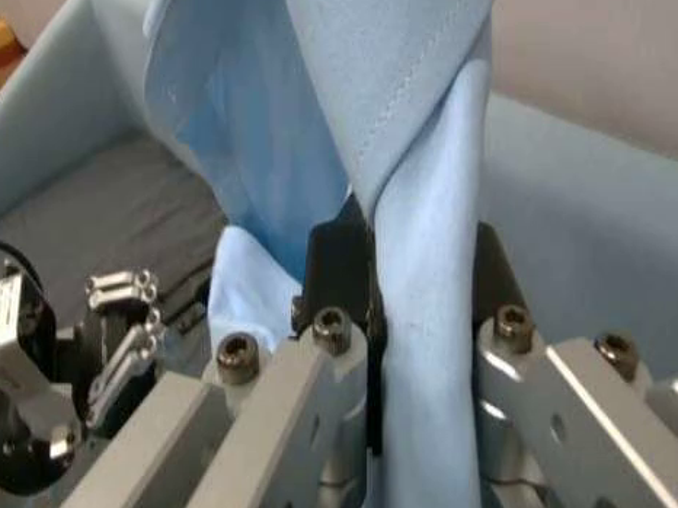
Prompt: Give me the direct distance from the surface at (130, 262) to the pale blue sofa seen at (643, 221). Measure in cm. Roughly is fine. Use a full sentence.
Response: The distance from the surface at (130, 262) to the pale blue sofa seen at (643, 221) is 102 centimeters.

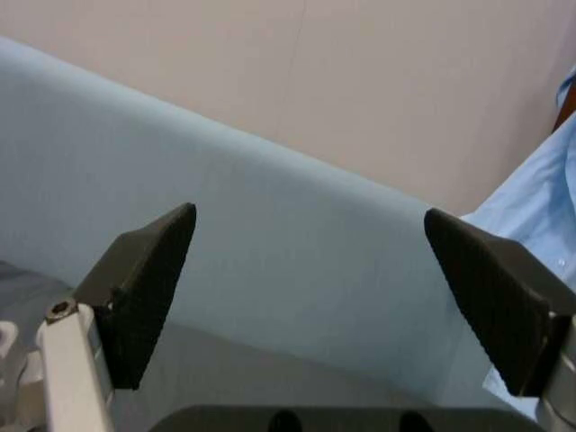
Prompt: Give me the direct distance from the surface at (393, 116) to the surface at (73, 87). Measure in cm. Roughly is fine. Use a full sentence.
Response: The distance from the surface at (393, 116) to the surface at (73, 87) is 72 centimeters.

